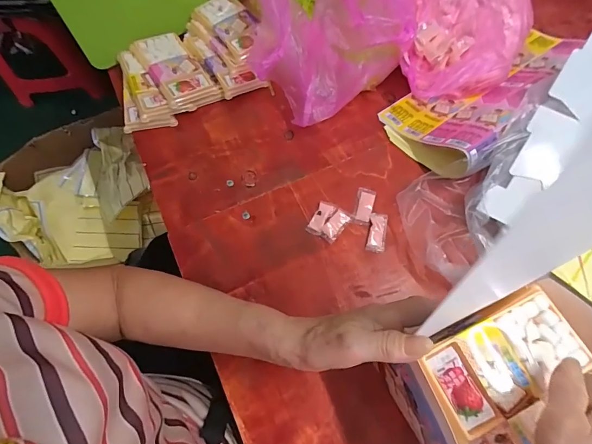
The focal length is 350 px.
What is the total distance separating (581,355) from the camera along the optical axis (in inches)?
11.44

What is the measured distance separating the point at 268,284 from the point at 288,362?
0.569 feet

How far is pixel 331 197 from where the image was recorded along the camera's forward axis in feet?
1.658

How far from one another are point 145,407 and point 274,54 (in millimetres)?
424

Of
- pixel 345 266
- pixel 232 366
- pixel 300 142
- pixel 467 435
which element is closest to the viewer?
pixel 467 435

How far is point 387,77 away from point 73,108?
55.45 inches

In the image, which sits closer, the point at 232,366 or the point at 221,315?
the point at 221,315

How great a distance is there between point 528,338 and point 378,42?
16.60 inches

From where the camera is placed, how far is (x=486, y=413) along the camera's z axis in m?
0.279

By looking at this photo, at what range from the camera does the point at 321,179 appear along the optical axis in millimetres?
517

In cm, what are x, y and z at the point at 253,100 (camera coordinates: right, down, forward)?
(-7.1, -20.2, 58.9)

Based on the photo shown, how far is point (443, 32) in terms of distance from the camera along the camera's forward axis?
57.7cm

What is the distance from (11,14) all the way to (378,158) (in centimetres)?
126.8

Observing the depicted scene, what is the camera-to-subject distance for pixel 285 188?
1.692ft

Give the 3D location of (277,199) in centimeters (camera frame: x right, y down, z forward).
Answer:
(-2.6, -3.2, 50.9)

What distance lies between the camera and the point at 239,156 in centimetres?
53.4

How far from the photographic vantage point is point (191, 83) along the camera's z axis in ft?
1.793

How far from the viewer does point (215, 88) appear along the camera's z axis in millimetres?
558

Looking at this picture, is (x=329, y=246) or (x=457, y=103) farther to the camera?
(x=457, y=103)

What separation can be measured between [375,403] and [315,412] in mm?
69

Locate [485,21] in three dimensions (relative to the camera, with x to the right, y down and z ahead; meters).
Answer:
(0.304, -0.321, 0.568)

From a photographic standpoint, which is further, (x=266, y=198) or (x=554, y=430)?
(x=266, y=198)

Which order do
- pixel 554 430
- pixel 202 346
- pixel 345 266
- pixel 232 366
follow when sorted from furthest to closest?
pixel 345 266 > pixel 232 366 > pixel 202 346 > pixel 554 430
